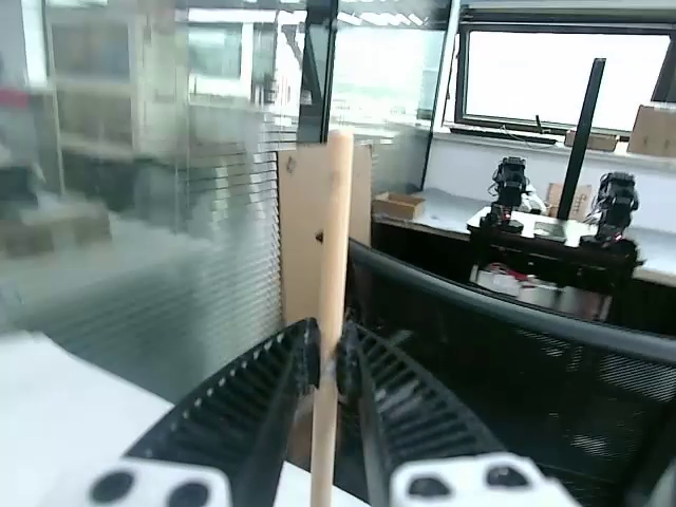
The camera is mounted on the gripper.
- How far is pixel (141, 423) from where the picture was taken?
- 51.3 cm
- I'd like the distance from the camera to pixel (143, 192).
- 80.4 cm
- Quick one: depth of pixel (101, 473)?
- 7.3 cm
